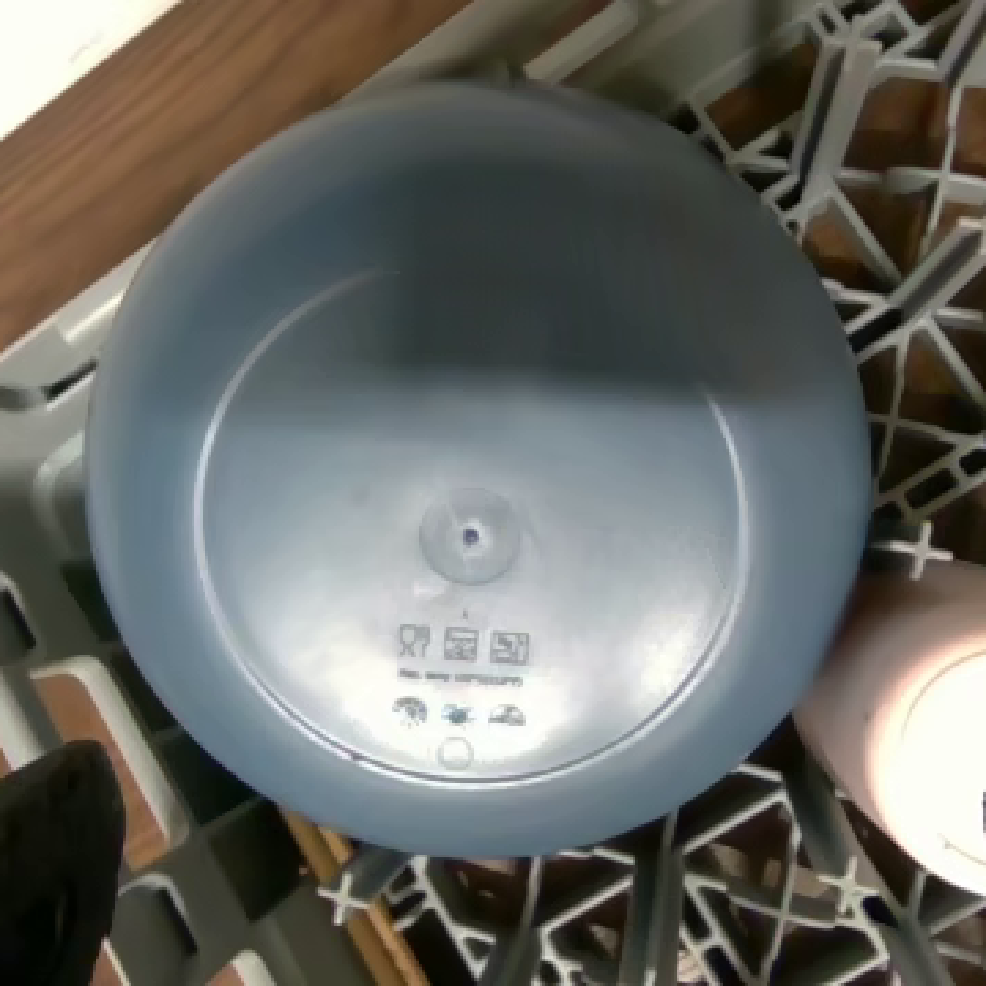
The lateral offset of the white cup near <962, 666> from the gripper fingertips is 84 millimetres to the right.
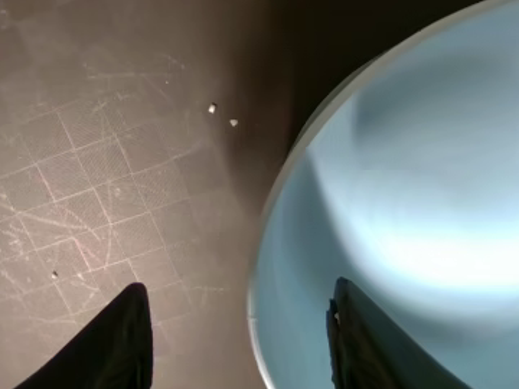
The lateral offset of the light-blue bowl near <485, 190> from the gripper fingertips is 76 millimetres to the right.
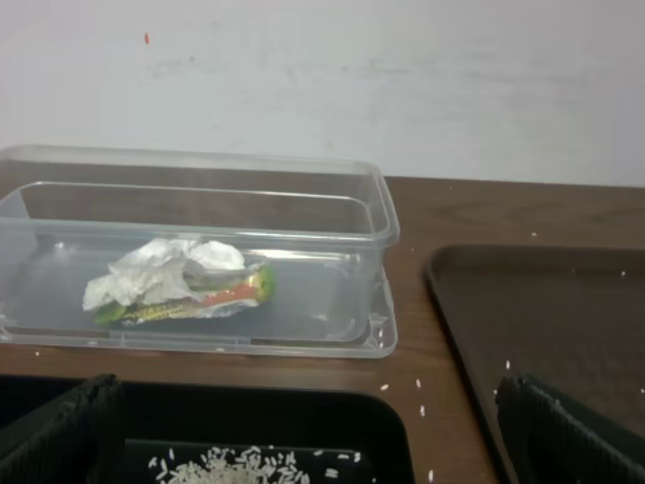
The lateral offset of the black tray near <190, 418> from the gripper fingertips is 69 millimetres to the left.
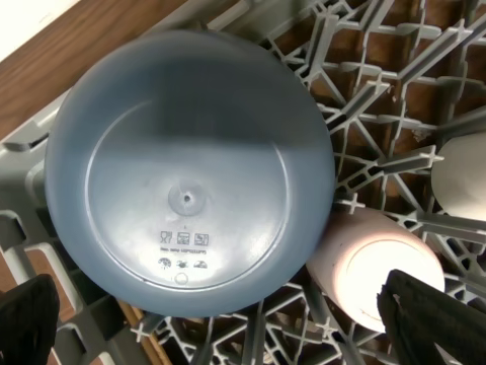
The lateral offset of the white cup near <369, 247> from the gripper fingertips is 84 millimetres to the right.
